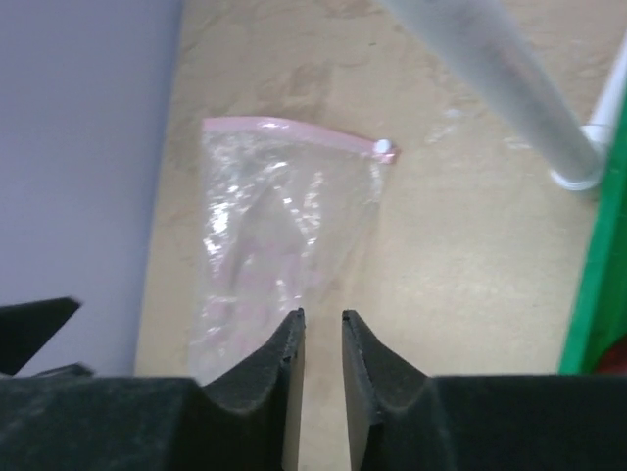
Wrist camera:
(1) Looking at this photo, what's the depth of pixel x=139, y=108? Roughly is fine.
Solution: Along the camera's viewing axis, pixel x=139, y=108 is 0.76m out.
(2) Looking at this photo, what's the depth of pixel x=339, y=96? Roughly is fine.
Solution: Along the camera's viewing axis, pixel x=339, y=96 is 0.49m out.
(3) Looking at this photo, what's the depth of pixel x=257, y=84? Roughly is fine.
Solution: Along the camera's viewing axis, pixel x=257, y=84 is 0.60m out.
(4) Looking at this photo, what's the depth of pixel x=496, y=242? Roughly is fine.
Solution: Along the camera's viewing axis, pixel x=496, y=242 is 0.35m out.
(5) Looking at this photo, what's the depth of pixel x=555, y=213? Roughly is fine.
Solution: Along the camera's viewing axis, pixel x=555, y=213 is 0.32m out.
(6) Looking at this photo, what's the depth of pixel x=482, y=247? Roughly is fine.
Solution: Along the camera's viewing axis, pixel x=482, y=247 is 0.35m out.
